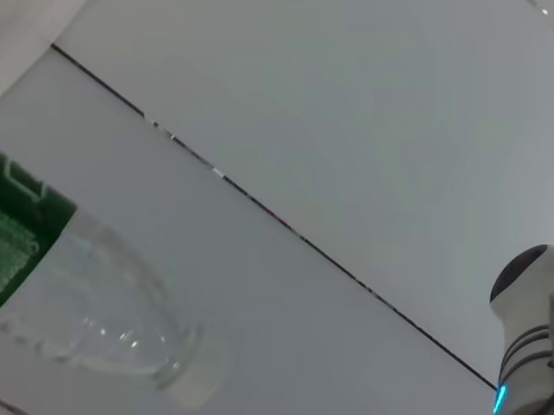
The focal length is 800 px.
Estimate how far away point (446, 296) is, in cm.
103.7
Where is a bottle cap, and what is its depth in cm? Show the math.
Location: (210, 365)
Endpoints: (189, 364), (219, 386)
Apparent size = sqrt((219 - 189)^2 + (386 - 364)^2) = 37 px
Actual size ≈ 1.7 cm
Depth = focal length * actual size / apparent size = 800 * 1.7 / 37 = 36.8 cm
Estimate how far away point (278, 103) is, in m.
0.911
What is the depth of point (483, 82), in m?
0.875
